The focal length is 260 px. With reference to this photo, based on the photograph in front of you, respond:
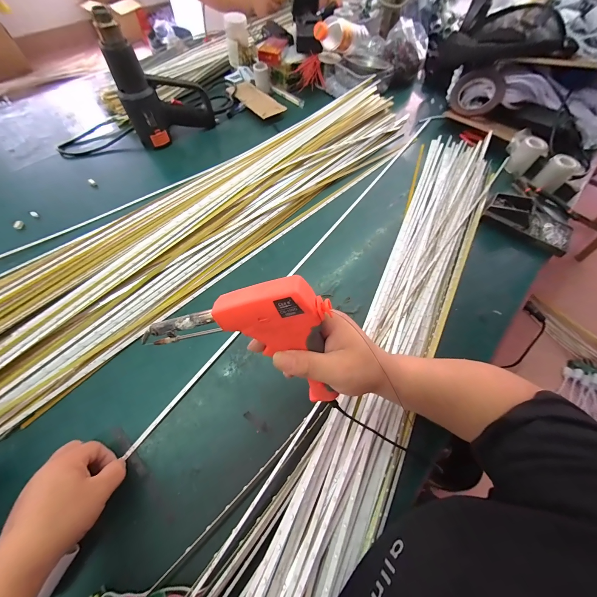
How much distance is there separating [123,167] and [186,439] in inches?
23.66

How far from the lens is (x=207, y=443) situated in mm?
335

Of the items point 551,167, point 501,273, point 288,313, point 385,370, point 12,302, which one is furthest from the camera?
point 551,167

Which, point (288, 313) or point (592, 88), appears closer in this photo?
point (288, 313)

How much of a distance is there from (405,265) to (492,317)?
0.164 meters

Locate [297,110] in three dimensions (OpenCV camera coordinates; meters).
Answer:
(-0.002, -0.524, 0.729)

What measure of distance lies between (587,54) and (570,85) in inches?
4.72

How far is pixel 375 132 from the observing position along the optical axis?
655 mm

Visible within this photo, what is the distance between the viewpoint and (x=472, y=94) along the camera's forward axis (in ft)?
2.411

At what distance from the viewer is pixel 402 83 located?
32.82 inches

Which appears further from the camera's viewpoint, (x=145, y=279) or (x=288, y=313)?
(x=145, y=279)

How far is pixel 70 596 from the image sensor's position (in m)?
0.280

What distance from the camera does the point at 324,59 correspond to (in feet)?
2.520

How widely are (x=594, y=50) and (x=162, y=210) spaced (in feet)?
3.802

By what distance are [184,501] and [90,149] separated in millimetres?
759

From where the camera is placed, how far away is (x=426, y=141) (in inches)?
26.82

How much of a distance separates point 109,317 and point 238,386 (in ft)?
0.739

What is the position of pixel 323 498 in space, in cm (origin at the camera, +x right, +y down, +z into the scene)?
(2.7, 21.9, 28.6)

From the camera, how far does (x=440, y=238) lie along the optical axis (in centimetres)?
49.8

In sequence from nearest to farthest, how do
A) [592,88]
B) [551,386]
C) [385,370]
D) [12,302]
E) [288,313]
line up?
[288,313]
[385,370]
[12,302]
[592,88]
[551,386]

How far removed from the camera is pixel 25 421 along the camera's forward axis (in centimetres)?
34.0

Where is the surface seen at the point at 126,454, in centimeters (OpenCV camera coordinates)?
(-21.3, 19.3, 32.4)

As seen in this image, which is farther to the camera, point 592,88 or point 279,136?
point 592,88
